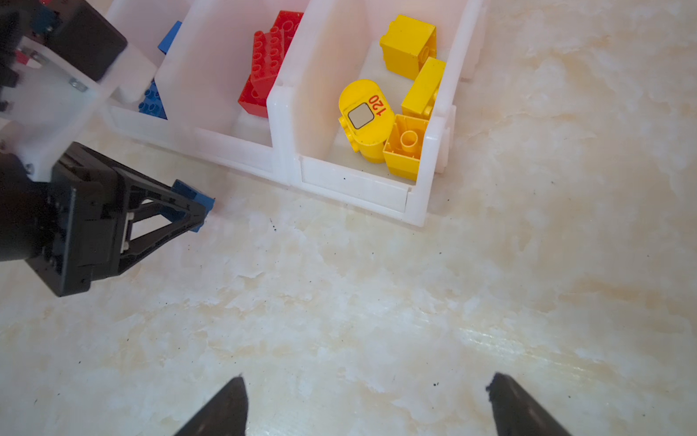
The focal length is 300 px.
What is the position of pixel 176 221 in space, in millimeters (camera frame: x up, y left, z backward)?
(-3, 131, -236)

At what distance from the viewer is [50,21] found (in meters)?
0.151

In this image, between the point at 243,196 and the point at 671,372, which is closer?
the point at 671,372

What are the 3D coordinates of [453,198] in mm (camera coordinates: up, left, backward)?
(15, -89, -246)

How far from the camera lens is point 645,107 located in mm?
222

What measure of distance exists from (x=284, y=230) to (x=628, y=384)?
279 millimetres

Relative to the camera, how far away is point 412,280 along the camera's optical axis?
0.237 meters

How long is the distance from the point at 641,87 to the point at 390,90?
205 millimetres

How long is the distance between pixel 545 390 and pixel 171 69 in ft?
1.221

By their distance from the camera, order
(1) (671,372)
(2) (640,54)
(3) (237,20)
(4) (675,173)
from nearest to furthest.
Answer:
1. (1) (671,372)
2. (4) (675,173)
3. (2) (640,54)
4. (3) (237,20)

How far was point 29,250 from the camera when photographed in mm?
179

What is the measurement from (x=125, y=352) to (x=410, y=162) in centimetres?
31.4

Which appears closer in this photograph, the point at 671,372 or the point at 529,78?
the point at 671,372

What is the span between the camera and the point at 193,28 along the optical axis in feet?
0.904

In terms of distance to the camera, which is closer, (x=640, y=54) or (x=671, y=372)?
(x=671, y=372)

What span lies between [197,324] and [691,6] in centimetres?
49.9

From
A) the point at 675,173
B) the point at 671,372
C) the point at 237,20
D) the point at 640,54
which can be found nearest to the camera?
the point at 671,372

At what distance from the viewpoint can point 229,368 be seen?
259mm

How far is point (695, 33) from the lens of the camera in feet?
0.747

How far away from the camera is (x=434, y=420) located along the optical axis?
20.4cm

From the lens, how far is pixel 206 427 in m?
0.077

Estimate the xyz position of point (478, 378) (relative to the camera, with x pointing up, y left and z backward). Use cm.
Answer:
(-10.7, -9.4, -20.3)

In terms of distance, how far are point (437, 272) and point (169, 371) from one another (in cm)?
25.3
